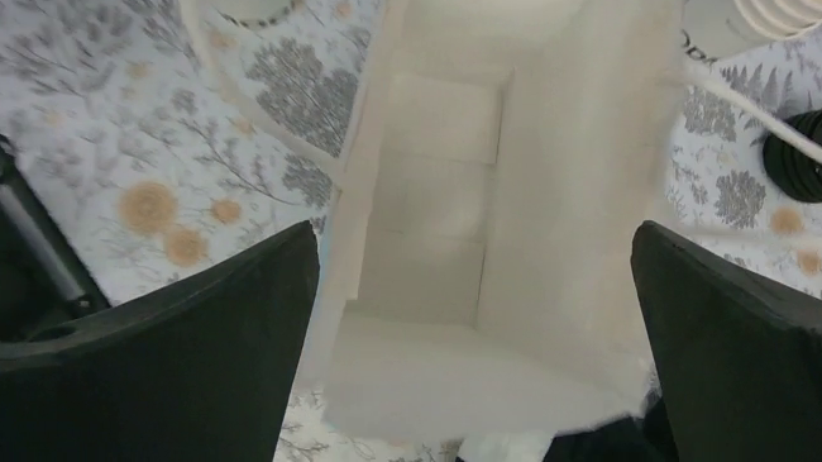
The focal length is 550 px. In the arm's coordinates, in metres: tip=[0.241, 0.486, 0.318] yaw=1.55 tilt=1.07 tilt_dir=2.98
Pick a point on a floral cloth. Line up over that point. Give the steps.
Floral cloth: pixel (165, 184)
Spot straight below the gripper: (388, 252)
Gap right in the image ≈ -0.171 m
Gap up in the image ≈ 0.051 m
Image right, in the arm's axes = (cos(yaw), sin(yaw)) = (cos(1.55), sin(1.55)) = (0.021, 1.000)
Image up, in the arm's axes = (-sin(yaw), cos(yaw)) = (-1.000, 0.021)
Move = gap right × image right + gap up × image up = -0.171 × (0.021, 1.000) + 0.051 × (-1.000, 0.021) = (-0.055, -0.170) m
New position = tip + move = (0.241, 0.486) + (-0.055, -0.170) = (0.186, 0.316) m
Length of the move = √((-0.055)² + (-0.170)²) = 0.179 m
Lined up before the move (within 0.02 m)? 0.179 ≥ 0.02, so no
